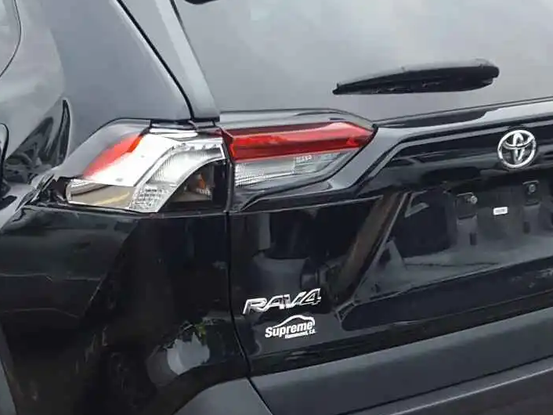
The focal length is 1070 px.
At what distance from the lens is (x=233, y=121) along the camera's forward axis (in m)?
2.11

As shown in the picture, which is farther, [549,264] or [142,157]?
[549,264]

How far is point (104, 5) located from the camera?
88.8 inches

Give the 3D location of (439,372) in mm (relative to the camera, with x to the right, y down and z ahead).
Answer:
(345, 352, 2302)

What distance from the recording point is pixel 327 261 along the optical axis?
2158 millimetres

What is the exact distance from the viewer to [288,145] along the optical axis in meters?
2.10

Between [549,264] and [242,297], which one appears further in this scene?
[549,264]

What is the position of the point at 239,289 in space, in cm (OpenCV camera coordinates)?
(-7, 16, 208)

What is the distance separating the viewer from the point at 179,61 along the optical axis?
2140mm

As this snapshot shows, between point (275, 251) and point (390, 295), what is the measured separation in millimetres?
293

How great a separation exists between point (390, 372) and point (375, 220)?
32 centimetres

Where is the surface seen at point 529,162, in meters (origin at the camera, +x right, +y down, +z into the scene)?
(0.55, -0.10, 2.39)

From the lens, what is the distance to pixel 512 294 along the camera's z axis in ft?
7.96

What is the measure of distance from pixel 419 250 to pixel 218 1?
68 cm

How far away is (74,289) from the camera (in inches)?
84.7

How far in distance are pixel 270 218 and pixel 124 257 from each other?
30cm

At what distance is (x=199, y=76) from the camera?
84.0 inches

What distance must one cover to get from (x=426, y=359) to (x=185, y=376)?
1.77 ft

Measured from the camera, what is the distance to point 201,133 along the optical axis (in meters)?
2.07

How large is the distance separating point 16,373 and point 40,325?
0.15m
